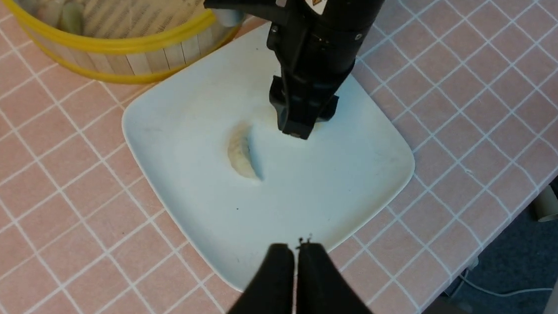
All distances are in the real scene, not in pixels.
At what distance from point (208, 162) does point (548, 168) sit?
374mm

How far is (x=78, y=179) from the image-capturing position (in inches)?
17.54

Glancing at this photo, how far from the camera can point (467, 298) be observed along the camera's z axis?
1.233 meters

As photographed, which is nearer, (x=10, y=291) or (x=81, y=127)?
(x=10, y=291)

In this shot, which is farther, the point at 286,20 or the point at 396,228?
the point at 396,228

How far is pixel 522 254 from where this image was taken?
1.286m

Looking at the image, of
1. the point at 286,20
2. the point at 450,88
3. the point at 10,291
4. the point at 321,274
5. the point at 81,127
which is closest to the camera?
the point at 321,274

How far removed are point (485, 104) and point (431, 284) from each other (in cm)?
21.9

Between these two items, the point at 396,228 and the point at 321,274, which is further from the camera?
the point at 396,228

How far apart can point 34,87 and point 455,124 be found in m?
0.453

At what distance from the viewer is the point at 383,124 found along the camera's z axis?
0.477m

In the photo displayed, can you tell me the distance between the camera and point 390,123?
473 millimetres

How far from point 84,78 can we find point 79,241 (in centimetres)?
17.2

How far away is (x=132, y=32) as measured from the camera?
47.5 centimetres

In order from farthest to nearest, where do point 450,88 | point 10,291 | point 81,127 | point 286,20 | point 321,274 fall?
1. point 450,88
2. point 81,127
3. point 10,291
4. point 286,20
5. point 321,274

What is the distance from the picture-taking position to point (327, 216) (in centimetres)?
45.1

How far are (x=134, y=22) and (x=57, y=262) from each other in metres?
0.252

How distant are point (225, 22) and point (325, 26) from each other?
0.243 feet

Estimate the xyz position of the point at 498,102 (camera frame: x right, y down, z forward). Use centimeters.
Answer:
(25.4, -6.3, 51.8)

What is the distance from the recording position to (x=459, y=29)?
547 mm

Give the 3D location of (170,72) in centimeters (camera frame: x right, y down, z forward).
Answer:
(-11.4, -8.9, 47.9)

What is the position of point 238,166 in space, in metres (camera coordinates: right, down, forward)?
(-0.041, 0.010, 0.448)

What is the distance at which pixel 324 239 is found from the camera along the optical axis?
442 mm
